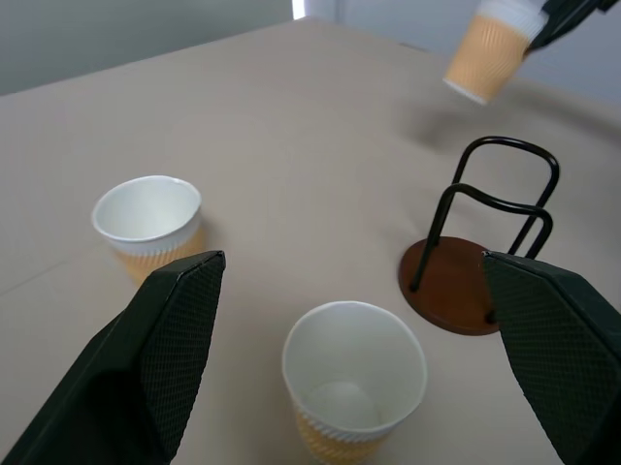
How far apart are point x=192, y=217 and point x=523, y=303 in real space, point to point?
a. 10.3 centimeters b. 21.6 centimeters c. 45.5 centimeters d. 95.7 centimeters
b
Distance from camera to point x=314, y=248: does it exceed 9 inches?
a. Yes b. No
a
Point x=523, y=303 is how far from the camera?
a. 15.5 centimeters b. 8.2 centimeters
b
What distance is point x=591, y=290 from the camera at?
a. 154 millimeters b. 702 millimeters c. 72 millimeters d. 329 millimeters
c
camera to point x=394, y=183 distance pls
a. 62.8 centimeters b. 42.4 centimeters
b
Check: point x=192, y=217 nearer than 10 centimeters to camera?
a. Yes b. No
b
